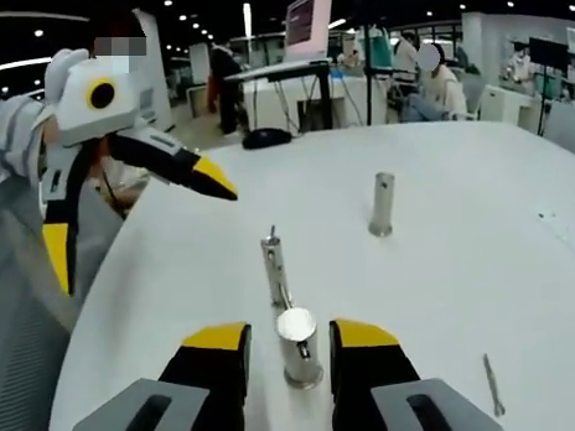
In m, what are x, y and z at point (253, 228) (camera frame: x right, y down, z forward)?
(-0.039, 0.015, 0.303)

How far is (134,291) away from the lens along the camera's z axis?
0.23m

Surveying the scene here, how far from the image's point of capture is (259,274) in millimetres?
239

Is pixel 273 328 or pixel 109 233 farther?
pixel 109 233

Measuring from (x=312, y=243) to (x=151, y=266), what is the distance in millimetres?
178

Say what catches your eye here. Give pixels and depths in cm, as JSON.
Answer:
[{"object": "pin", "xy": [299, 347], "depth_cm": 11.1}]

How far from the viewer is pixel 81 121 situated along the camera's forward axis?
0.15 m

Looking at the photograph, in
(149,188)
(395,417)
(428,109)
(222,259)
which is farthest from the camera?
(428,109)

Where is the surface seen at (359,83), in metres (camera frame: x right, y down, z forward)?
(0.586, -1.051, 1.860)

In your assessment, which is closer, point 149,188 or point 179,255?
point 179,255

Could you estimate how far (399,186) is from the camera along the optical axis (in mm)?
352

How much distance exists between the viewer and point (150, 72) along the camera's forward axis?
3.62 meters

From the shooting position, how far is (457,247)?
0.23 meters

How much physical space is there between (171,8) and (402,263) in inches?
228.40

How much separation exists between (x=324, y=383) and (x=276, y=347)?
0.145 feet

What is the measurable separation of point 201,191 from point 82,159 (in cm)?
11.3

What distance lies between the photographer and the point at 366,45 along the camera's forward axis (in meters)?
1.52

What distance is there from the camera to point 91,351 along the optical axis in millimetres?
160
